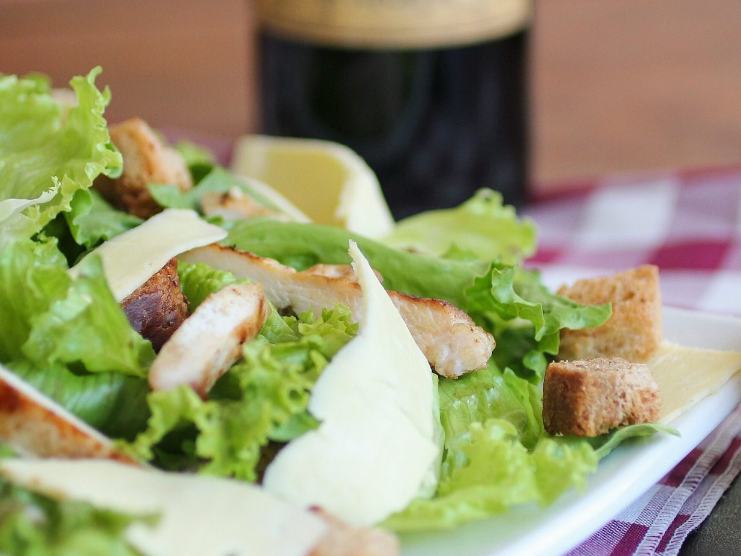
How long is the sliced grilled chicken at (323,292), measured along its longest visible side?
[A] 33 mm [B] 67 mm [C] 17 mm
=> B
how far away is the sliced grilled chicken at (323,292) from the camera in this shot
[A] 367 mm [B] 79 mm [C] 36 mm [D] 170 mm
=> A
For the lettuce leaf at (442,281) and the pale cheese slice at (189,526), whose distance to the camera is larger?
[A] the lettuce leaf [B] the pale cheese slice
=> A
